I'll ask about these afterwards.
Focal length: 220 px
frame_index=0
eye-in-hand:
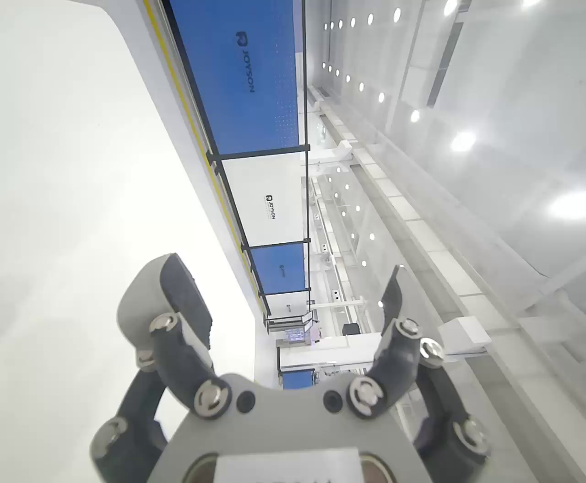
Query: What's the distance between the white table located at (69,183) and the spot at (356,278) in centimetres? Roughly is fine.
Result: about 747 cm
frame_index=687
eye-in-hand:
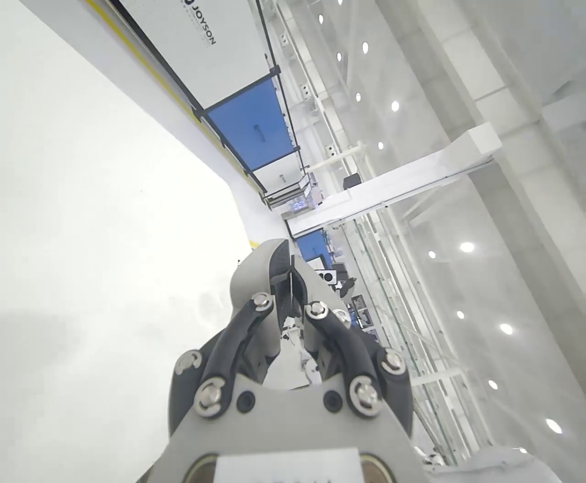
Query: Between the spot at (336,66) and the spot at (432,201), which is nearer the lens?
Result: the spot at (432,201)
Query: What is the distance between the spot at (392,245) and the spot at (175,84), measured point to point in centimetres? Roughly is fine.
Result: about 518 cm
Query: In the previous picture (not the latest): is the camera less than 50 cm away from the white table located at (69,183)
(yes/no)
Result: yes
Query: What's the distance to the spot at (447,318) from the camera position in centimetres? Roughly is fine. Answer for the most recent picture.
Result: about 464 cm
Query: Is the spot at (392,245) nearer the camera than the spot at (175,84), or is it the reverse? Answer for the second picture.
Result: the spot at (175,84)
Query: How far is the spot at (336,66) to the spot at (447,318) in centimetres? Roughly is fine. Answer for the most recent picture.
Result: about 707 cm
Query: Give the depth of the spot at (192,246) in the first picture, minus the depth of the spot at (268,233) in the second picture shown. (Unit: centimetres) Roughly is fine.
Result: -279 cm
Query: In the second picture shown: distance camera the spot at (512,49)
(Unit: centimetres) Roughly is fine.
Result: about 243 cm
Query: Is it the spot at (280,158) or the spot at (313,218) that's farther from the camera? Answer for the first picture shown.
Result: the spot at (313,218)
